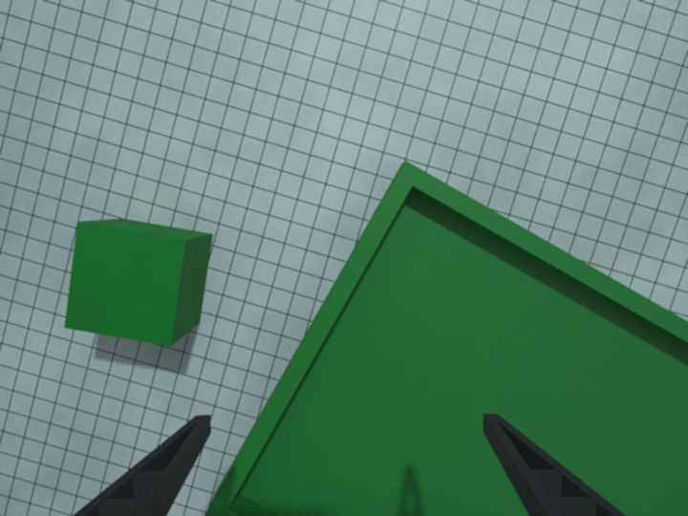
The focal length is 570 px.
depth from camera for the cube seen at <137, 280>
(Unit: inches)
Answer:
Looks like 7.8 inches.
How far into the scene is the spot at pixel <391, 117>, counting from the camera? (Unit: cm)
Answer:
Estimated at 22.7 centimetres.
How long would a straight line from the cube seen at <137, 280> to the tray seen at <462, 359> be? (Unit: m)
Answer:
Estimated: 0.130 metres.
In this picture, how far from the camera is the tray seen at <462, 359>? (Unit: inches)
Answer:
Maybe 9.2 inches.
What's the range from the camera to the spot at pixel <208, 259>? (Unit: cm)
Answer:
Maybe 23.3 centimetres.
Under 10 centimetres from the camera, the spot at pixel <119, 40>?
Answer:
no
